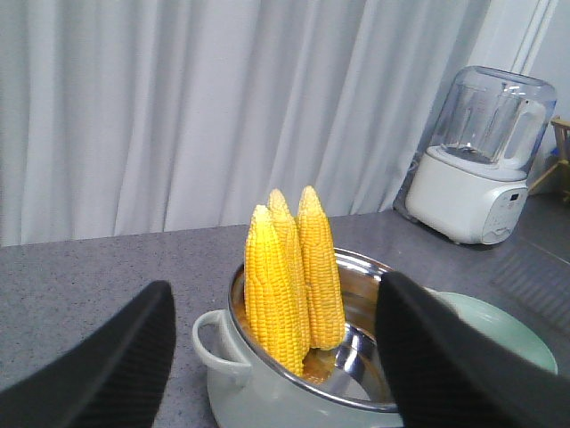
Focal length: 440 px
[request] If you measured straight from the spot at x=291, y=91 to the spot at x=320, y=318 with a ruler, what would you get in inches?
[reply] It comes to 17 in.
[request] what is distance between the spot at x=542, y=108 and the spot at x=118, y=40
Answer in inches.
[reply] Around 32 in, point to point.
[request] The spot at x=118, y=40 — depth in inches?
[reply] Looks like 24 in.
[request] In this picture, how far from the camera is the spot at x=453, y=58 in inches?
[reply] Roughly 38 in from the viewpoint.
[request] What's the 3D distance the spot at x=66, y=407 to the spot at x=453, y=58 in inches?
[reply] They're about 41 in apart.
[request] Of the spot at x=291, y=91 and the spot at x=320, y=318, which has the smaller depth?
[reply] The spot at x=320, y=318 is in front.
